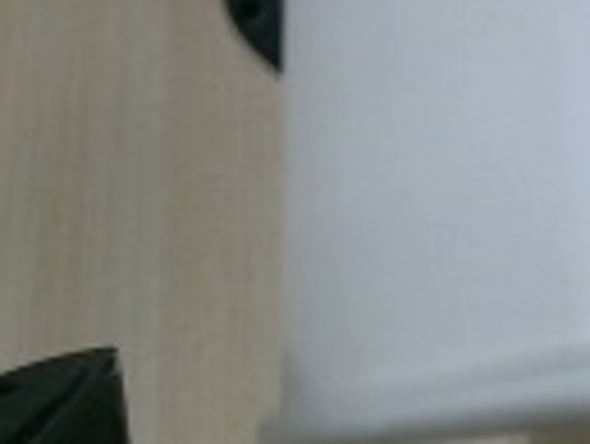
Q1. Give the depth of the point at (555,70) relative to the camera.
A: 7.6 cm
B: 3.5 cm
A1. A: 7.6 cm

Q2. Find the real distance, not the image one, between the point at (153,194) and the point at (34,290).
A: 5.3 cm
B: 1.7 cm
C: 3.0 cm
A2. C: 3.0 cm

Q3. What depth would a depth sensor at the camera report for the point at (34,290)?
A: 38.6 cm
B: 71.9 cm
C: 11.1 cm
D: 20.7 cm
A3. D: 20.7 cm

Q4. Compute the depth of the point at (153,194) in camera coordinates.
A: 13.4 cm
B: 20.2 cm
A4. B: 20.2 cm

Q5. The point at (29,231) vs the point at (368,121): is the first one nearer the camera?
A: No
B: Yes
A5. A: No

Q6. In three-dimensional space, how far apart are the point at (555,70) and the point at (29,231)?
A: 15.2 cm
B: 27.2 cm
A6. A: 15.2 cm

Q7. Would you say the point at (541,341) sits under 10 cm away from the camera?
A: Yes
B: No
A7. A: Yes

